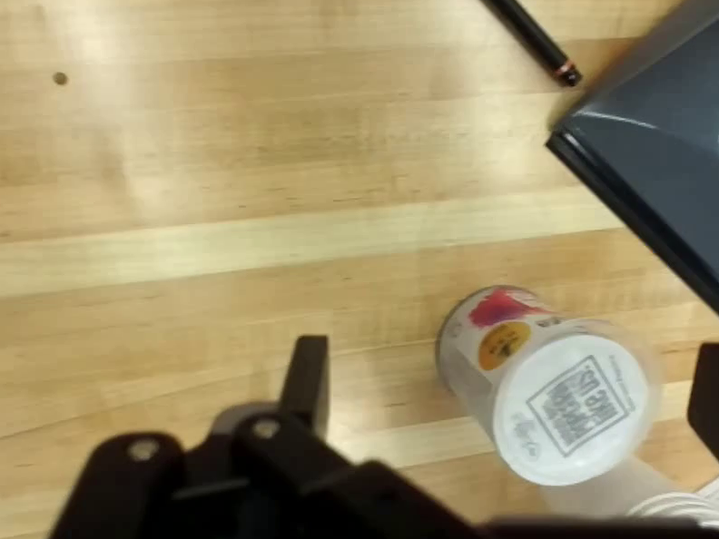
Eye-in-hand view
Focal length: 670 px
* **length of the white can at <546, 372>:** 0.112 m
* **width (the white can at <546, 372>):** 0.074 m
